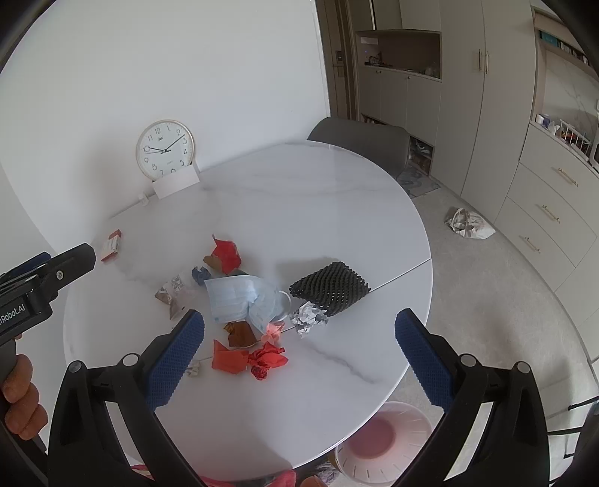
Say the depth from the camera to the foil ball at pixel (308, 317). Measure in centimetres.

37.2cm

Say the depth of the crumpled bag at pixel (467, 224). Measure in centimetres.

135.3cm

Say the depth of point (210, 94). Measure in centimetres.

70.1cm

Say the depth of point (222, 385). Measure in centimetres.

33.9cm

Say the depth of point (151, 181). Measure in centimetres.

82.1cm

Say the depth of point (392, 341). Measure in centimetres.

35.5cm

